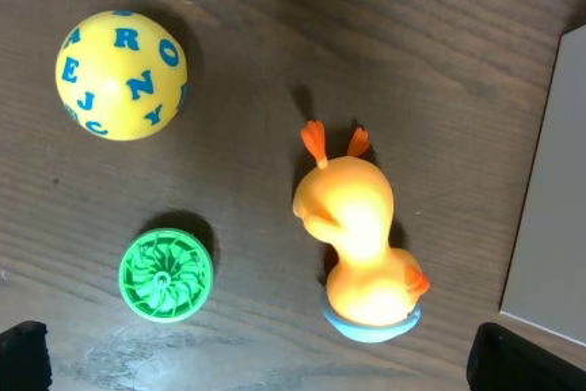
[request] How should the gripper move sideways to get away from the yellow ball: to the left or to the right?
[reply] Right
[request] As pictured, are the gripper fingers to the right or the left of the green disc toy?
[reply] Right
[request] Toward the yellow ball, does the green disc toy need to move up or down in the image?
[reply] Up
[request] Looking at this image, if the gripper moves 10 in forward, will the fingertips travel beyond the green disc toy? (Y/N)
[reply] Y
